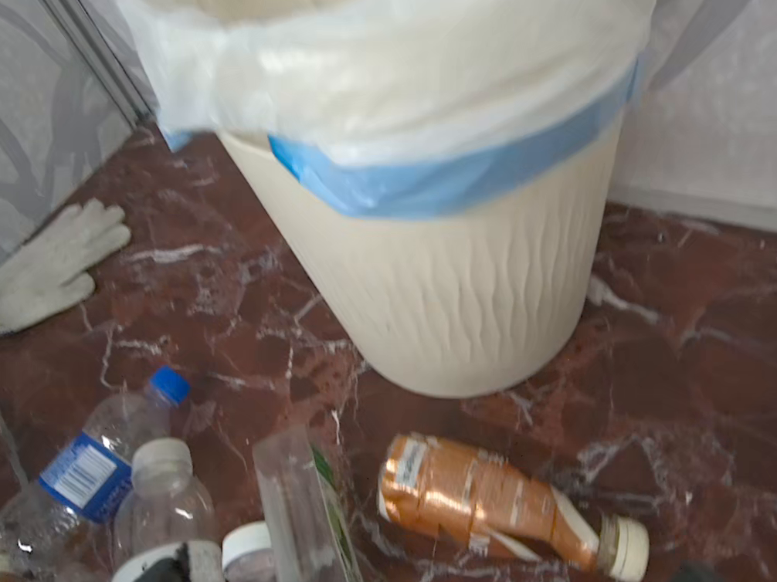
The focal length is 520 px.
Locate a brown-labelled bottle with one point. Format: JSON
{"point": [485, 500]}

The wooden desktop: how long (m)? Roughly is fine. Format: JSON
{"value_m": null}

